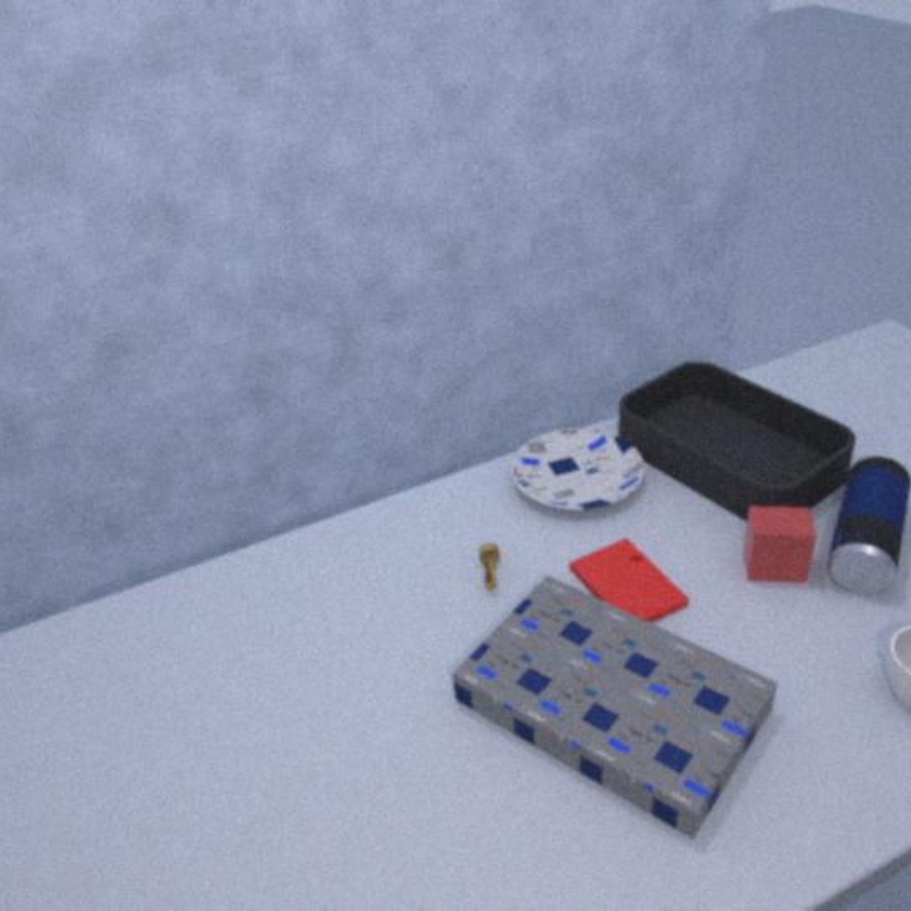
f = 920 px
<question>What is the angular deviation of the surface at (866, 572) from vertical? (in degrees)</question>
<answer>0</answer>
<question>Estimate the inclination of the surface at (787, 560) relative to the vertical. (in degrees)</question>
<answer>0</answer>
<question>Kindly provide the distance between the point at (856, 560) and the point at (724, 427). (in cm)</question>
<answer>25</answer>
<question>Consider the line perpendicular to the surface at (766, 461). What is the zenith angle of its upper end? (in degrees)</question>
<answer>0</answer>
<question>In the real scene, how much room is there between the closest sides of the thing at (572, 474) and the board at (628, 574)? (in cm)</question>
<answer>4</answer>
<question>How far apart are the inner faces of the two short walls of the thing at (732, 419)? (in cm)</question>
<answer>20</answer>
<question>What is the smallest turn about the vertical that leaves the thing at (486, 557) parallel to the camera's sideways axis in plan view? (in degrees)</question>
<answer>90</answer>
